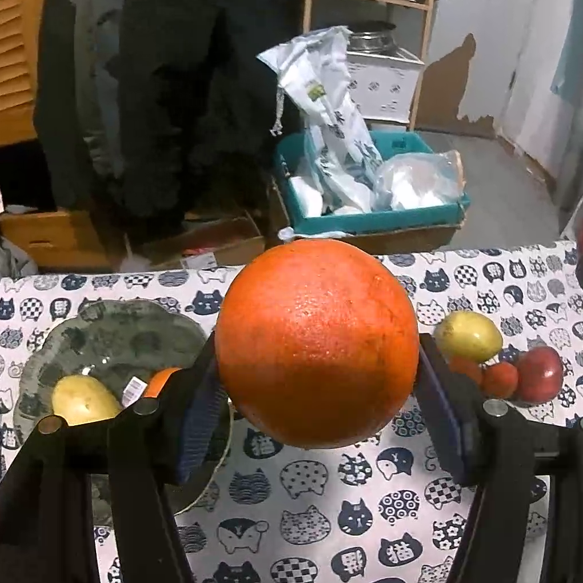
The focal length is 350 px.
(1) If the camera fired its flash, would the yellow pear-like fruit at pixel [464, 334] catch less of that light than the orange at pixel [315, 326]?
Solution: yes
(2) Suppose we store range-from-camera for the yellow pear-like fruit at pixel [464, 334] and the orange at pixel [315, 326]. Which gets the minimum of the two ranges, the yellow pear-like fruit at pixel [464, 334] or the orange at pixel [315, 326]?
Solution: the orange
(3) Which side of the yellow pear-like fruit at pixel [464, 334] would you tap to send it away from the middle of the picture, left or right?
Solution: left
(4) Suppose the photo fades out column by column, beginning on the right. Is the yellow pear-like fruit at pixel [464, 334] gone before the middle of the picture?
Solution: yes
